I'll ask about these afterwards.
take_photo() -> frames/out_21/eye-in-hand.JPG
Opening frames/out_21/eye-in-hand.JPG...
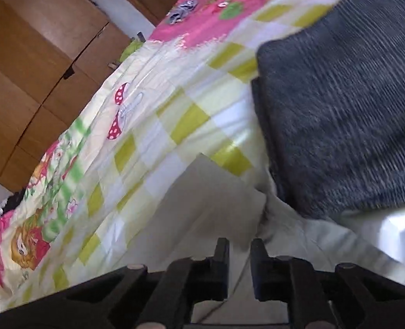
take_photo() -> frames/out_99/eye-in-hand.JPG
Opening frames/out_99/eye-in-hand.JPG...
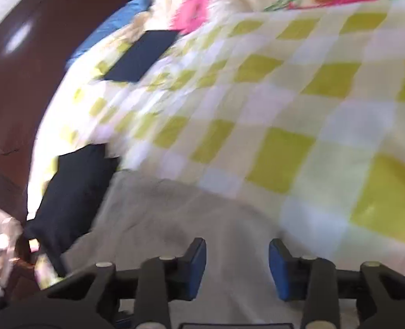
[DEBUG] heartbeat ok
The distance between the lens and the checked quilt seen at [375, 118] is 21.2 centimetres.
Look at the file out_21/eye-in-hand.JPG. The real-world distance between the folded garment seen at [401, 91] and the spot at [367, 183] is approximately 7.6 centimetres.
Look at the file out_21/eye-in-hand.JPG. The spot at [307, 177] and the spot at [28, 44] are 235.1 centimetres apart.
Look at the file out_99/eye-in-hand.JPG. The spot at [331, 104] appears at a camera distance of 25.5 centimetres.
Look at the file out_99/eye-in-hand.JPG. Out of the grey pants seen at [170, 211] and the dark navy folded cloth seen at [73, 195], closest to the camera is the grey pants.
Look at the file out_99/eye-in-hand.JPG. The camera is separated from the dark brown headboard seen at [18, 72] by 93.4 centimetres.
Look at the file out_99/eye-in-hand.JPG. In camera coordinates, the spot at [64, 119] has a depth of 82.9 centimetres.
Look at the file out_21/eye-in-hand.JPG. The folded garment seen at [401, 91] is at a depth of 15.1 centimetres.
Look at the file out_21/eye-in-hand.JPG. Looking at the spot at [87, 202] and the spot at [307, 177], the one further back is the spot at [87, 202].
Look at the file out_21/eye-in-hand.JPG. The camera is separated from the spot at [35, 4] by 167.0 centimetres.
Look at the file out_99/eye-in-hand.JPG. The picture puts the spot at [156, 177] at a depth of 40.8 centimetres.
